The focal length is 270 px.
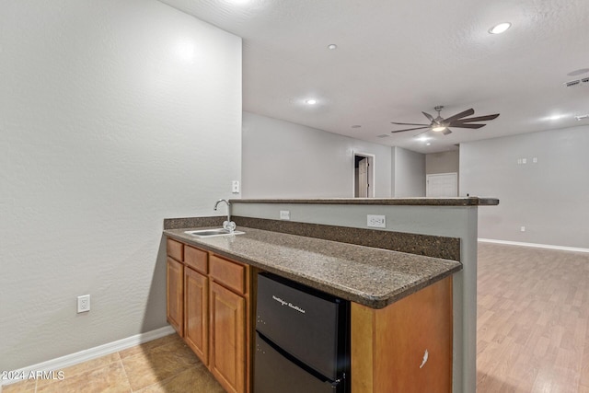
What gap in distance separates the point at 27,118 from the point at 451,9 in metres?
3.28

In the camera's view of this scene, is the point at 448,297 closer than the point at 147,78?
Yes

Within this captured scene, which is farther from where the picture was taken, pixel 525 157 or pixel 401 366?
pixel 525 157

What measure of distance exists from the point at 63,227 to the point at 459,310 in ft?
7.93

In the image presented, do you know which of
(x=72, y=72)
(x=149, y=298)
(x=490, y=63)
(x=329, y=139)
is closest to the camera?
(x=72, y=72)

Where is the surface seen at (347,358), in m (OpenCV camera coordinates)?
(0.17, 0.53, 0.89)

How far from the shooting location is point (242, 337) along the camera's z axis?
52.2 inches

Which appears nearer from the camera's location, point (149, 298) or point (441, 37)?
point (149, 298)

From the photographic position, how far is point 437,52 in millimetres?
3014

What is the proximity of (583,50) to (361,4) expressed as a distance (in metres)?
2.61

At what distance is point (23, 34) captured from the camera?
1.71 metres

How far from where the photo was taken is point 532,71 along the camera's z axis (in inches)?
134

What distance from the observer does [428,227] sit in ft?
4.30

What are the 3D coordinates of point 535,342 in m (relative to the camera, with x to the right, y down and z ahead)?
(1.91, 1.16, 2.16)

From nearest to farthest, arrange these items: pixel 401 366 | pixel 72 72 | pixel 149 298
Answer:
pixel 401 366
pixel 72 72
pixel 149 298

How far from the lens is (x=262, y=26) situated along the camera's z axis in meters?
2.54

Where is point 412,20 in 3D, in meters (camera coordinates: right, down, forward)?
(1.08, -1.60, 2.48)

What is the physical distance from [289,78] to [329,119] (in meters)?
2.03

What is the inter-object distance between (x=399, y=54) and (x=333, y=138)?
3.60 metres

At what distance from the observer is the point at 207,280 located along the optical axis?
1.65 m

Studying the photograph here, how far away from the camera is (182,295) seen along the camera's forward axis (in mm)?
1982

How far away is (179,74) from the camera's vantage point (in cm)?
233

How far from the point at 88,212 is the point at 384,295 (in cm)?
207
